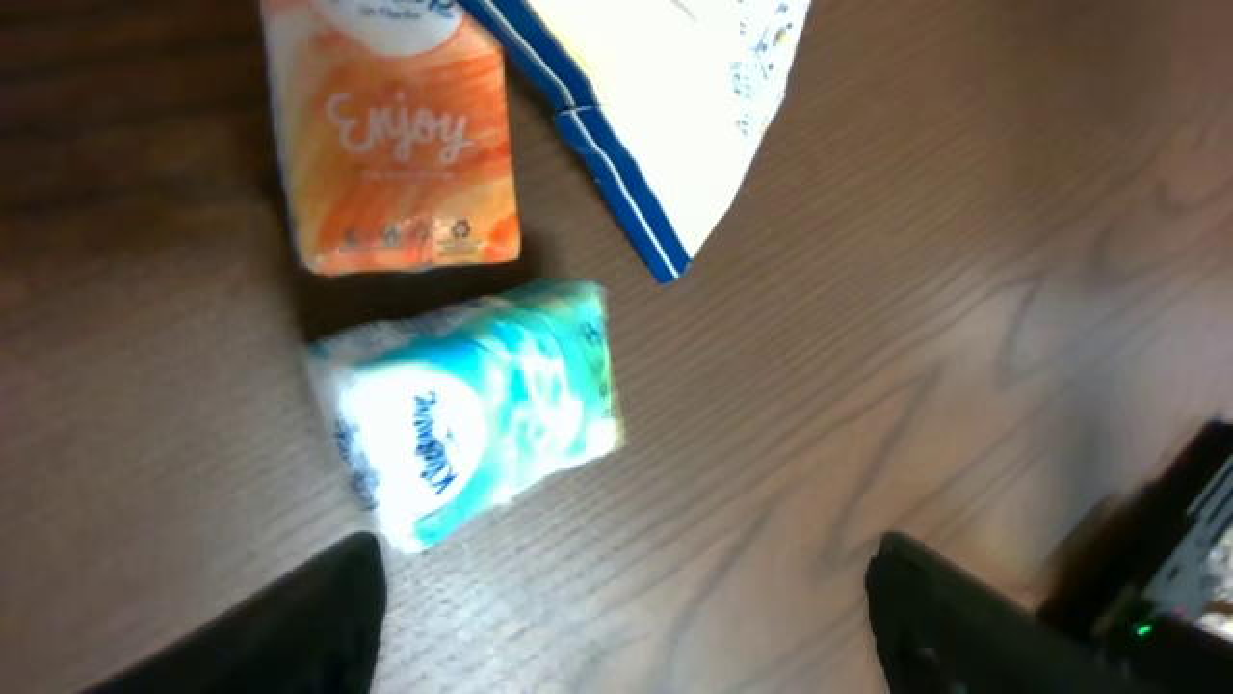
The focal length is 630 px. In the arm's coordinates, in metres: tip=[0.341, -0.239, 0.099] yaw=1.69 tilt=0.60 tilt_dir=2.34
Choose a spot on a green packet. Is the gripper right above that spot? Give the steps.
Green packet: pixel (469, 396)
Spot straight below the gripper: (491, 463)
Gap right in the image ≈ -0.006 m
Gap up in the image ≈ 0.017 m
Image right, in the arm's axes = (cos(yaw), sin(yaw)) = (cos(1.69), sin(1.69)) = (-0.119, 0.993)
Image up, in the arm's axes = (-sin(yaw), cos(yaw)) = (-0.993, -0.119)
Move = gap right × image right + gap up × image up = -0.006 × (-0.119, 0.993) + 0.017 × (-0.993, -0.119) = (-0.016, -0.008) m
New position = tip + move = (0.341, -0.239) + (-0.016, -0.008) = (0.325, -0.247) m
Length of the move = √((-0.016)² + (-0.008)²) = 0.018 m
Lined up (within 0.02 m)? 0.018 < 0.02, so yes
